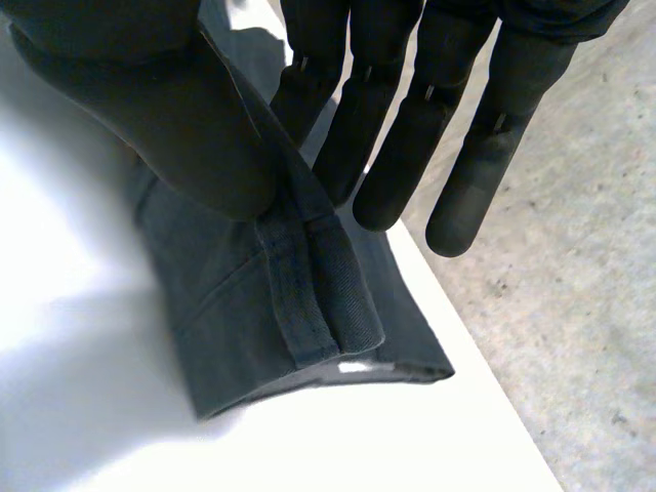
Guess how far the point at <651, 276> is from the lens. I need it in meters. roughly 0.471 meters
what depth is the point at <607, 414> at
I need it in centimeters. roughly 49.2 centimeters
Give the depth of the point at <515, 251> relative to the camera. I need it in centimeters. roughly 55.2 centimeters
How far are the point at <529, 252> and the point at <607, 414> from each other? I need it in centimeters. roughly 21.7 centimeters
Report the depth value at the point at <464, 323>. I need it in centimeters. roughly 58.8 centimeters
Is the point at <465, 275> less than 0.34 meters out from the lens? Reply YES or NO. NO
